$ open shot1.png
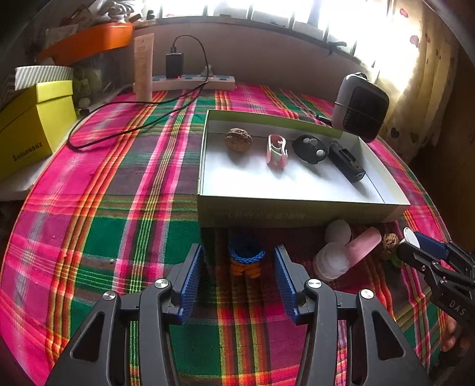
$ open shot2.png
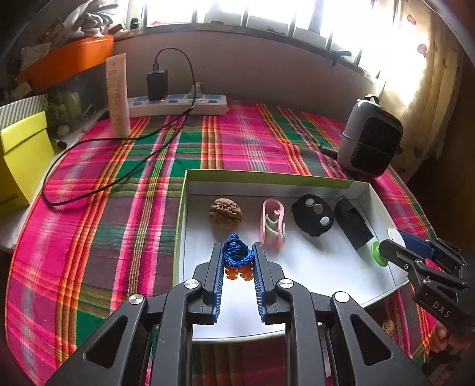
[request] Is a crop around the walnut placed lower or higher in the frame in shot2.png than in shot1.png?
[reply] Lower.
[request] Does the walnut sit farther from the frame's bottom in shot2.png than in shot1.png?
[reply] No.
